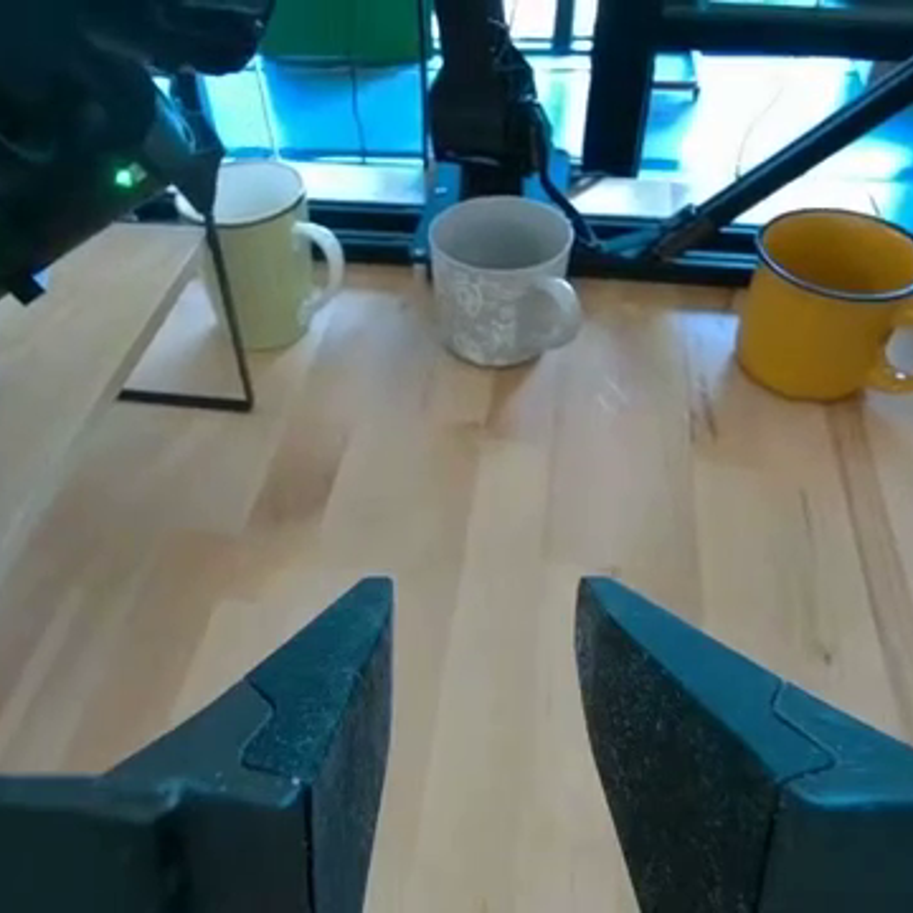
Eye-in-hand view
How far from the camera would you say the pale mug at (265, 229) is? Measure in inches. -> 22.7 inches.
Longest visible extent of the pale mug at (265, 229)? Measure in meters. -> 0.135 meters.
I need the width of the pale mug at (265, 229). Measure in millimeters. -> 78 millimeters.
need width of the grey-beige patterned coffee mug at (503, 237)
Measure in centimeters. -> 9.3 centimeters.
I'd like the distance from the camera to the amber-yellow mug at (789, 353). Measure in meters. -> 0.576 meters.
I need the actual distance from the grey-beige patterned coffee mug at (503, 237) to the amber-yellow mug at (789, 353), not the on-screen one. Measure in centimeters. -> 22.3 centimeters.
